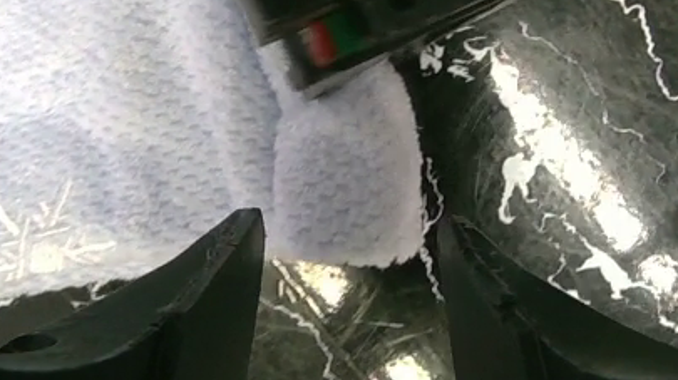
Question: Does aligning the hand with the towel at (x=52, y=99) involve moving right? Reply YES or NO.
Answer: NO

Question: What's the forward offset of the towel at (x=52, y=99) from the fingertips along the tool axis? In mm, please. A rough figure will do. Write numbers in words.
Answer: forty-nine millimetres

